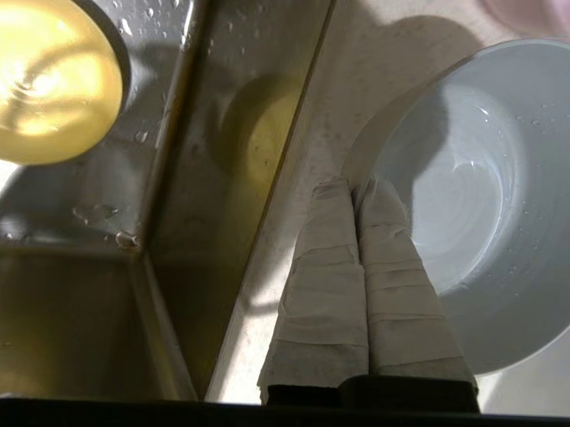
Q1. How far does the camera sit from the point at (32, 260)? (Unit: centimeters) Leave out the unit.
A1. 34.8

Q2. How far does the camera sit from the point at (120, 268)? (Unit: centimeters) Leave out the unit.
A2. 37.4

Q3. How far does the camera sit from the point at (28, 241)? (Unit: centimeters) Leave out the unit.
A3. 35.3

Q4. How far does the camera sit from the point at (85, 279)? (Unit: centimeters) Leave out the unit.
A4. 35.0

